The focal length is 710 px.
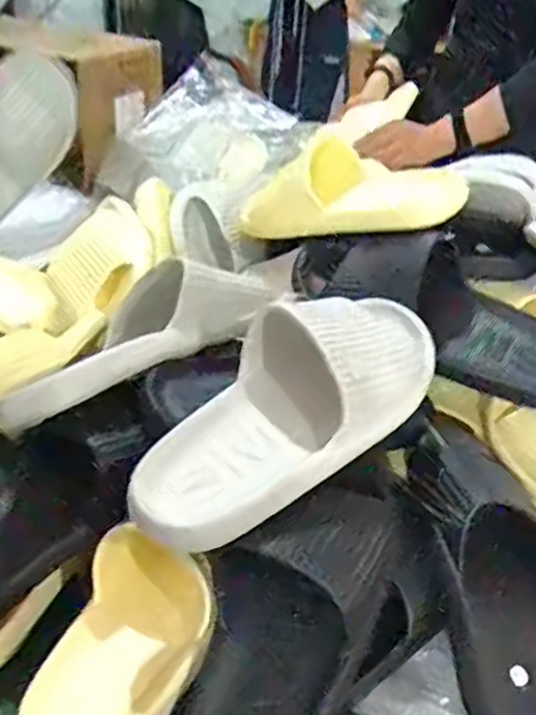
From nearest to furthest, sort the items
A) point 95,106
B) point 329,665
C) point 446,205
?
1. point 329,665
2. point 446,205
3. point 95,106

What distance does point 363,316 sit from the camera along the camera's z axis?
56.3 centimetres

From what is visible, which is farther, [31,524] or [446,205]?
[446,205]

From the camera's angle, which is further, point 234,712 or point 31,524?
point 31,524

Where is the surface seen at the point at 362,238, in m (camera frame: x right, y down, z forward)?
(0.087, -0.104, 0.660)

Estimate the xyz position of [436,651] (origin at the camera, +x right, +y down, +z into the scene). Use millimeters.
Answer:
(127, 222, 499)

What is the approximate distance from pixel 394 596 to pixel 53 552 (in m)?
0.244

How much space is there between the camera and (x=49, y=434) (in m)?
0.517

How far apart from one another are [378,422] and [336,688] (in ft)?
0.595

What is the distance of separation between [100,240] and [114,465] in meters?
0.318

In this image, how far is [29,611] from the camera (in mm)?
495

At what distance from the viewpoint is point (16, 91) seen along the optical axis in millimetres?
842

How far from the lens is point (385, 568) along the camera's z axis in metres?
0.459

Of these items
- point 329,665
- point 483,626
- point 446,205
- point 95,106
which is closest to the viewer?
point 329,665

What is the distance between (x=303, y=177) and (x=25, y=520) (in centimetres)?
44.4

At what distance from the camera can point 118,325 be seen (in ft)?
1.939

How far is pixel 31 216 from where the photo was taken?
45.04 inches

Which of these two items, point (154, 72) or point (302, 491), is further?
point (154, 72)

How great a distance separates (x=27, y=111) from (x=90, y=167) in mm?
432

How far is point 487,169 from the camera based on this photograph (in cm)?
70.1

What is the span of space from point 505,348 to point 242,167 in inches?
28.38

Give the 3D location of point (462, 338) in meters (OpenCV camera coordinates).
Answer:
(0.170, -0.015, 0.613)

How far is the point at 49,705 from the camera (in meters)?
0.422
